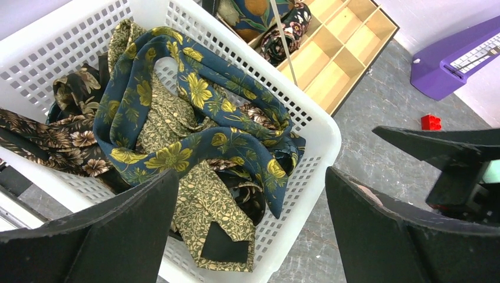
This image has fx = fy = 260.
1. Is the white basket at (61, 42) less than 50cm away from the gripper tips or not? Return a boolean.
True
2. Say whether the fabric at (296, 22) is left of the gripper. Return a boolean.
False
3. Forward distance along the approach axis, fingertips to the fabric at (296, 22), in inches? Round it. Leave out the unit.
13
